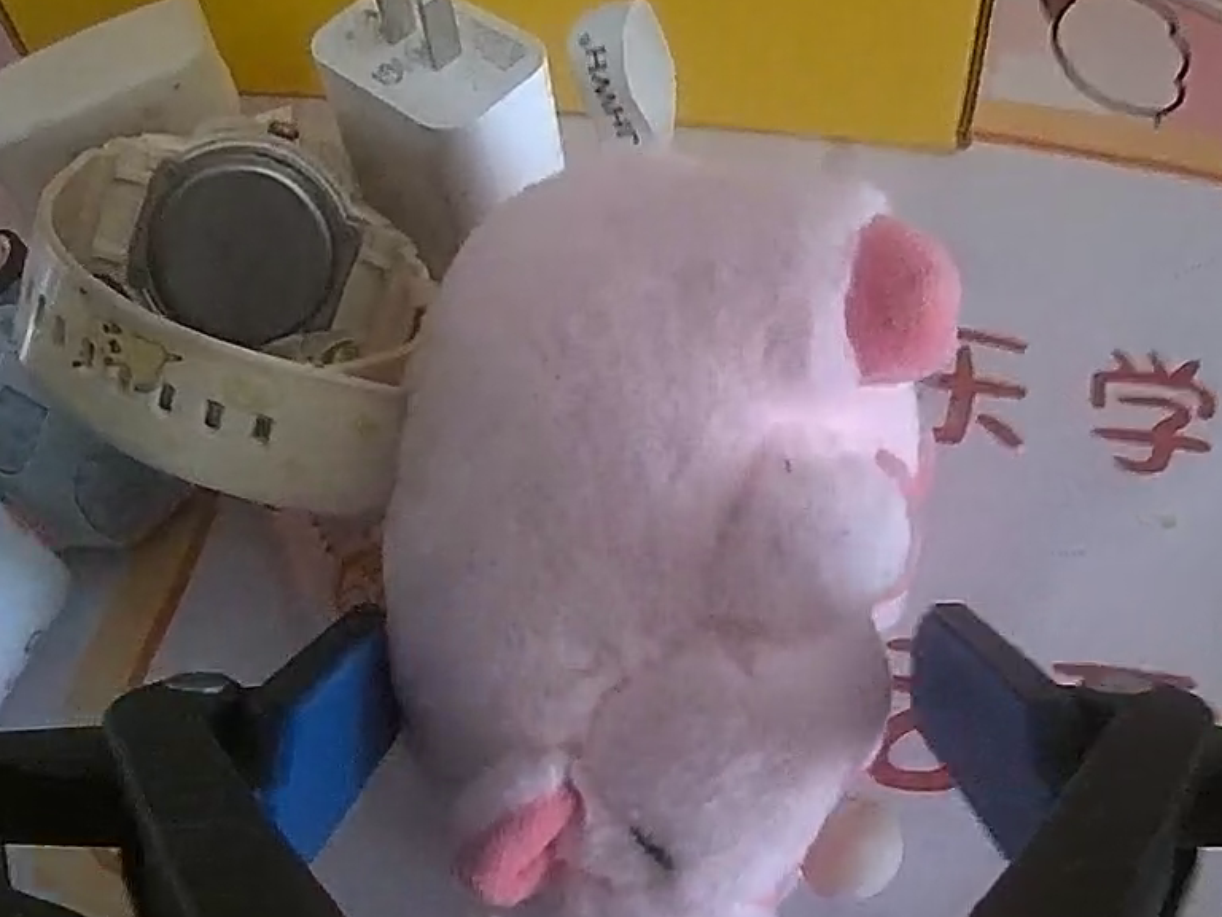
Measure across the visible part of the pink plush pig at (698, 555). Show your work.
Physical size ≈ 6.4 cm
Endpoints: (384, 521), (907, 579)
Size in pixels = √((907 - 384)² + (579 - 521)²) = 526 px
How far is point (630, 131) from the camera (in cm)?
15.6
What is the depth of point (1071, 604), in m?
0.186
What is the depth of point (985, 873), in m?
0.162
